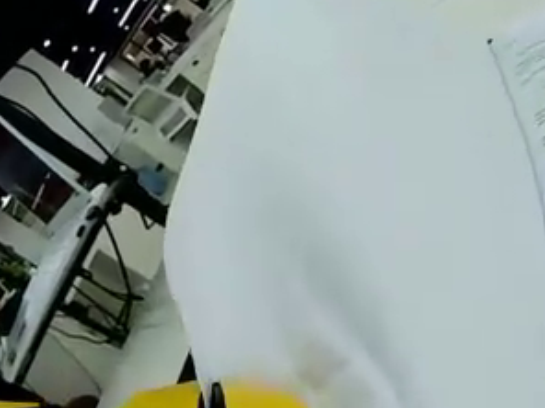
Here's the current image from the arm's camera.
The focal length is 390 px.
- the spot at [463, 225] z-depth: 17.6 centimetres
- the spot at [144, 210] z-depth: 62.1 centimetres
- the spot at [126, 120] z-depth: 347.7 centimetres
